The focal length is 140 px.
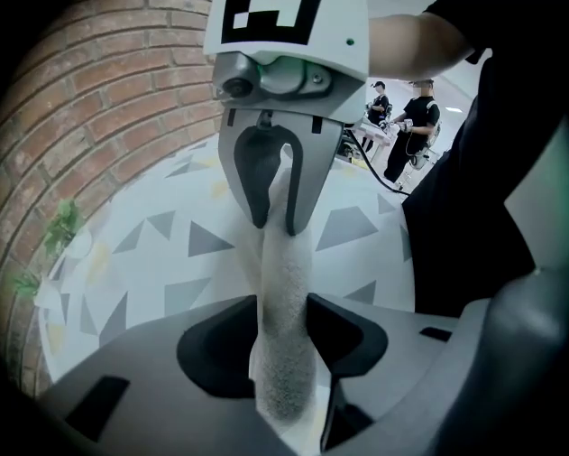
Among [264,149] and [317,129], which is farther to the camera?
[264,149]

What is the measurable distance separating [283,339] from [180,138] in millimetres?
513

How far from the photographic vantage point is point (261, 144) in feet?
0.39

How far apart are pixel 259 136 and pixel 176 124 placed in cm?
38.9

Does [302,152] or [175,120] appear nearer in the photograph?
[302,152]

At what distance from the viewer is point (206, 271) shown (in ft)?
0.44

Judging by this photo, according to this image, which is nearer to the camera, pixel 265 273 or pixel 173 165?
pixel 265 273

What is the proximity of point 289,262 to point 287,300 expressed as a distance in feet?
0.10

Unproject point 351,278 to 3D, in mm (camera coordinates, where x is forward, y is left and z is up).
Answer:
(145, -78, -59)

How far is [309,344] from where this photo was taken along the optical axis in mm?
84

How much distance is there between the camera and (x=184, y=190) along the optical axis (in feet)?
0.70

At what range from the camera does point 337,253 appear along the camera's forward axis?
165 millimetres

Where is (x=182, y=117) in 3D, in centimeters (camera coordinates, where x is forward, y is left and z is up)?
(27.0, 29.2, 31.9)

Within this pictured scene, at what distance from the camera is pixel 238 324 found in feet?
0.21

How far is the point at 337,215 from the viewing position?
0.681 ft

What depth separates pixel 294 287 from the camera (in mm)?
104

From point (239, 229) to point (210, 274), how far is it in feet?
0.22
